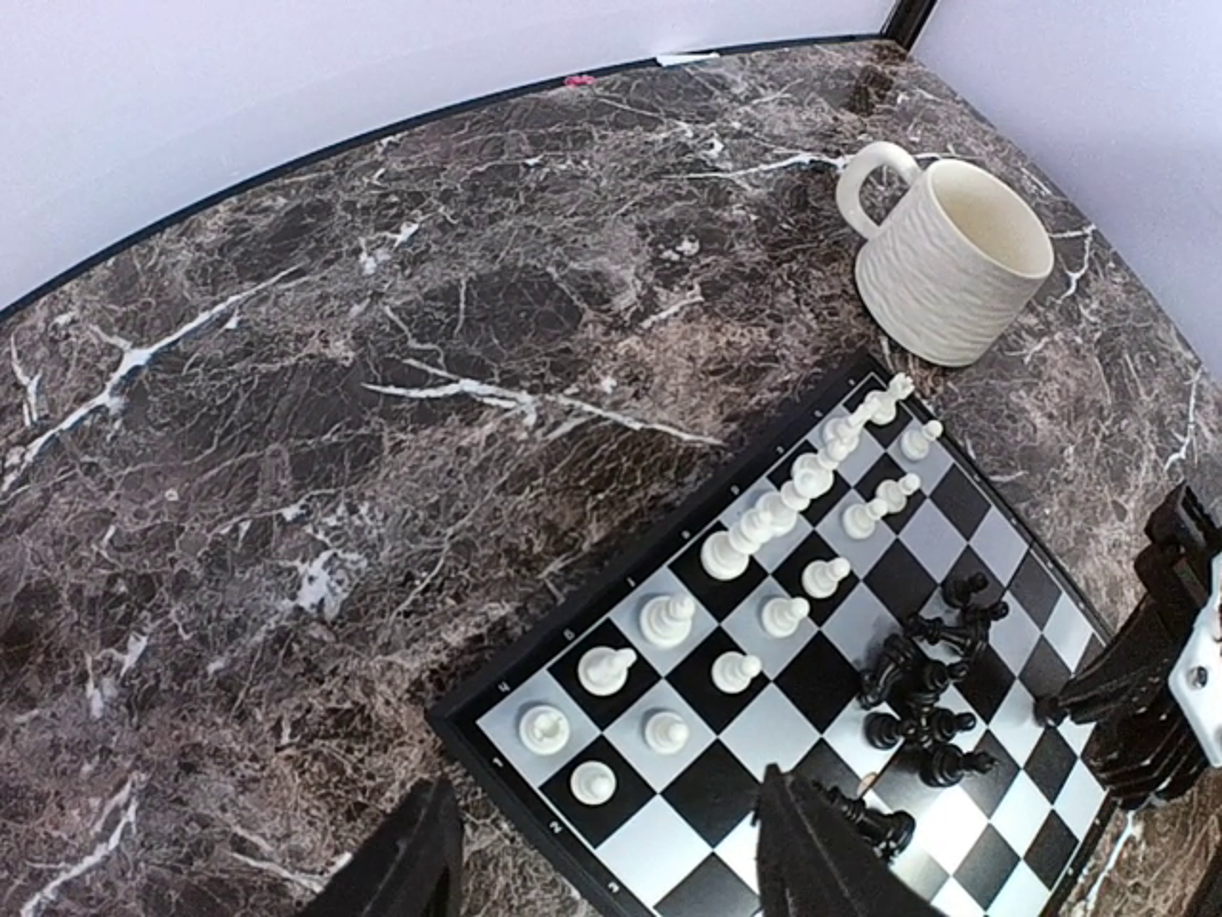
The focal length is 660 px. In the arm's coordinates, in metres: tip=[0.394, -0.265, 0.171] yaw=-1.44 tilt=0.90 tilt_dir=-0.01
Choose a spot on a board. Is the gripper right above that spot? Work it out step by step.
Board: at (764, 738)
Where the gripper would land: (539, 787)
Offset right in the image ≈ 0.087 m
Offset up in the image ≈ 0.016 m
Image right, in the arm's axes = (cos(yaw), sin(yaw)) = (cos(-1.44), sin(-1.44)) = (0.130, -0.991)
Image up, in the arm's axes = (-sin(yaw), cos(yaw)) = (0.991, 0.130)
Move = offset right * image right + offset up * image up = 0.087 * (0.130, -0.991) + 0.016 * (0.991, 0.130) = (0.027, -0.084) m
Goal = tip + move = (0.394, -0.265) + (0.027, -0.084) = (0.421, -0.349) m
Distance to move = sqrt(0.027^2 + (-0.084)^2) = 0.088 m
Lined up (within 0.02 m)? 0.088 >= 0.02, so no
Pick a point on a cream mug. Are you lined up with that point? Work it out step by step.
Cream mug: at (949, 258)
Where the gripper would land: (539, 787)
Offset right in the image ≈ 0.198 m
Offset up in the image ≈ 0.232 m
Image right, in the arm's axes = (cos(yaw), sin(yaw)) = (cos(-1.44), sin(-1.44)) = (0.130, -0.991)
Image up, in the arm's axes = (-sin(yaw), cos(yaw)) = (0.991, 0.130)
Move = offset right * image right + offset up * image up = 0.198 * (0.130, -0.991) + 0.232 * (0.991, 0.130) = (0.256, -0.166) m
Goal = tip + move = (0.394, -0.265) + (0.256, -0.166) = (0.650, -0.431) m
Distance to move = sqrt(0.256^2 + (-0.166)^2) = 0.305 m
Lined up (within 0.02 m)? 0.305 >= 0.02, so no
